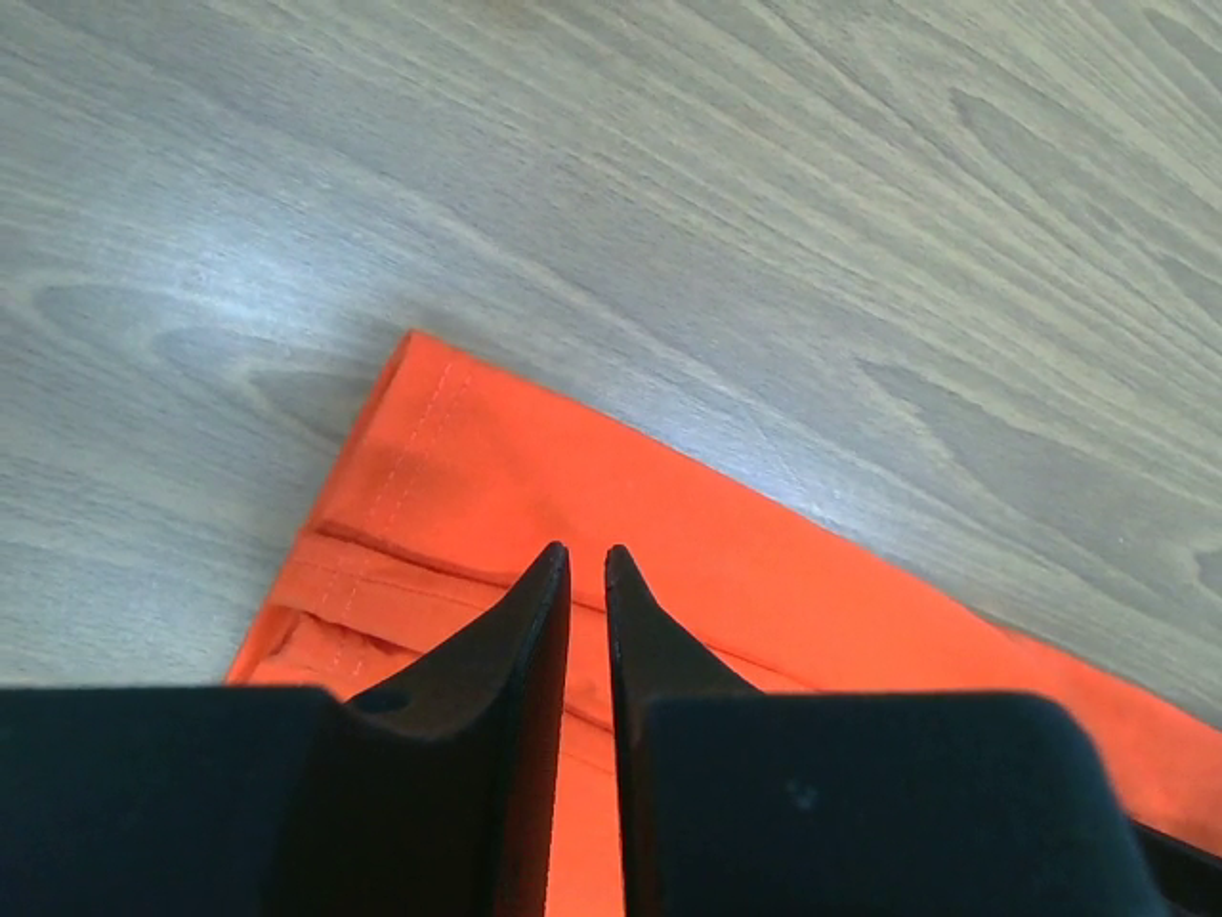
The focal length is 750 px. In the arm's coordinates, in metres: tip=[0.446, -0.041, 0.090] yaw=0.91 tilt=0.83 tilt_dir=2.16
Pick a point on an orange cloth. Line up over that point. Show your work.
Orange cloth: pixel (468, 467)
Where the gripper would land: (517, 514)
Error right in the picture ≈ -0.013 m
Error up in the picture ≈ 0.014 m
Picture right, in the arm's axes = (cos(yaw), sin(yaw)) = (cos(0.91), sin(0.91)) = (0.614, 0.790)
Picture up, in the arm's axes = (-sin(yaw), cos(yaw)) = (-0.790, 0.614)
Move = error right × picture right + error up × picture up = -0.013 × (0.614, 0.790) + 0.014 × (-0.790, 0.614) = (-0.019, -0.002) m
Target = tip + move = (0.446, -0.041) + (-0.019, -0.002) = (0.427, -0.043) m
Distance to move = √((-0.019)² + (-0.002)²) = 0.019 m
Already lined up (within 0.02 m)? 0.019 < 0.02, so yes
